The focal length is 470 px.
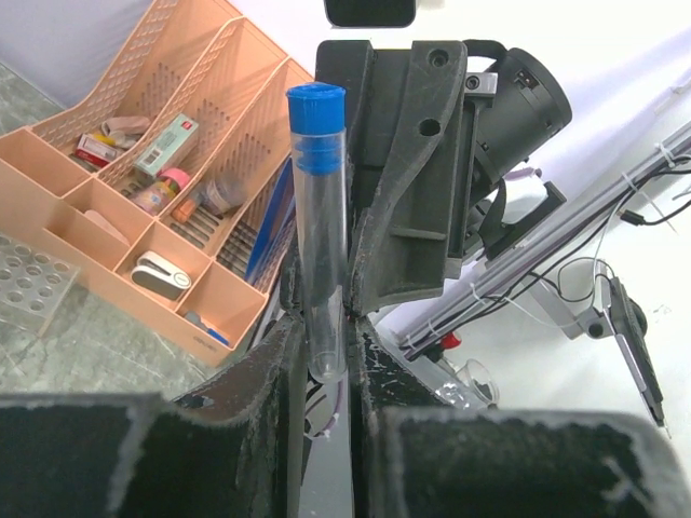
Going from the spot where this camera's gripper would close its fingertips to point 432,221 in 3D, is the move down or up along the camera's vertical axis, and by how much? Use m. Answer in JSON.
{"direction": "up", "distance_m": 0.033}

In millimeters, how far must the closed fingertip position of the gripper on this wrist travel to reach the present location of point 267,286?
471

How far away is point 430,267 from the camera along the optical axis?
0.612 feet

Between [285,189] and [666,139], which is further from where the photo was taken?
[666,139]

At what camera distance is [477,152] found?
0.842 feet

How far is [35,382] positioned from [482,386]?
0.80 metres

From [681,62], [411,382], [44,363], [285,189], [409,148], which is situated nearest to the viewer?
[411,382]

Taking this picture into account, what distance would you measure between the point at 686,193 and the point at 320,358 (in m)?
0.76

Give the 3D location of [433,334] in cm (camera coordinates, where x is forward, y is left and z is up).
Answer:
(87.2, -16.6, -14.1)

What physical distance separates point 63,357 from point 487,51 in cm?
46.2

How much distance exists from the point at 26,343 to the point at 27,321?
2.2 cm

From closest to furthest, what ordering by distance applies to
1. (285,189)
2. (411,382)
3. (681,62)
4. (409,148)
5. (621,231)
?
(411,382) → (409,148) → (285,189) → (681,62) → (621,231)

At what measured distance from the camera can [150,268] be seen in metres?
0.55

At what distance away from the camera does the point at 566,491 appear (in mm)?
31

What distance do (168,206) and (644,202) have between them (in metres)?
0.69

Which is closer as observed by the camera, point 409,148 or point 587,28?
point 409,148

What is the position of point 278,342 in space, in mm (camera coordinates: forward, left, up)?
(110, 16, -20)

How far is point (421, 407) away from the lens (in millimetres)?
74

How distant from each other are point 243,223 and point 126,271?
28.8cm

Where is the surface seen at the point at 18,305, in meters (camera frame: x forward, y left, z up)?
(0.431, 0.303, -0.044)

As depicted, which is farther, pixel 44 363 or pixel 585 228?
pixel 585 228

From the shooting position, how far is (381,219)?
0.14 m

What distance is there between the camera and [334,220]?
0.12 m

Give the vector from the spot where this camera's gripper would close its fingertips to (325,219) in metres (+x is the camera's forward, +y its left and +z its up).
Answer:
(-0.036, 0.000, 0.028)

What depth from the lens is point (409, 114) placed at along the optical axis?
0.17 m

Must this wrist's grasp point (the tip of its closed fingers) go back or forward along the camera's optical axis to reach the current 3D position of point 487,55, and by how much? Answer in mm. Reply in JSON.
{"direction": "forward", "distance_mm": 107}

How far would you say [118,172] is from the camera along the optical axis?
61.8cm
